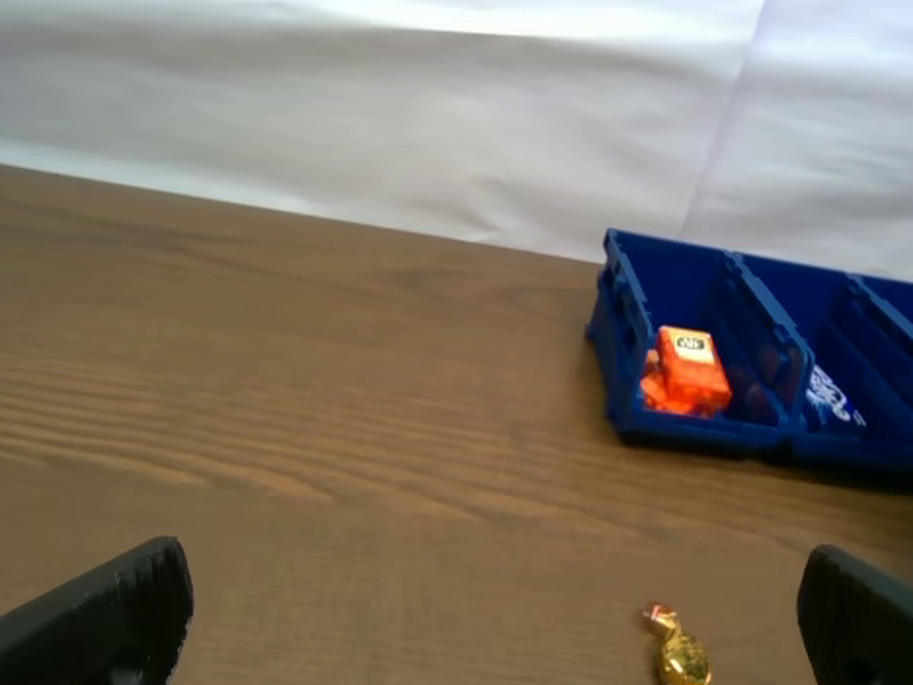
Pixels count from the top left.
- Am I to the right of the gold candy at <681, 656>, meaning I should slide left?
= No
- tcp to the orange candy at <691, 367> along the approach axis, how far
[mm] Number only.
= 285
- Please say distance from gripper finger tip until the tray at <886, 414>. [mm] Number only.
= 421
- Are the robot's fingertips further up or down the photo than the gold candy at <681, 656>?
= Up
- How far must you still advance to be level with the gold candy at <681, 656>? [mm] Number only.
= 112
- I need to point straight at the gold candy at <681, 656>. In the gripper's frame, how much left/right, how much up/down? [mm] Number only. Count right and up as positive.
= (76, -157)
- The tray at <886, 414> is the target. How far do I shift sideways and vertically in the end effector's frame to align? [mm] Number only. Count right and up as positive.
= (251, -153)
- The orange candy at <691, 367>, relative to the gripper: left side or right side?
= right
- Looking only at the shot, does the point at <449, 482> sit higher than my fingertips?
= Yes
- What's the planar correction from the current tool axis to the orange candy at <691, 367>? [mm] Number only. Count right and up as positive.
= (113, -113)
